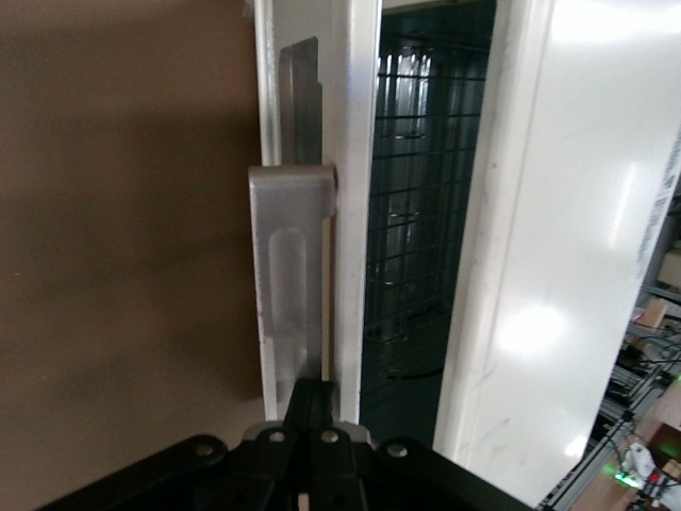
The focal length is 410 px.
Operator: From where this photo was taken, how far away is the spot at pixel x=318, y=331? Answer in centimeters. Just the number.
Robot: 14.9
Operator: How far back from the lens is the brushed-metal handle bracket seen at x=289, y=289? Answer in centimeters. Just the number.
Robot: 14.3
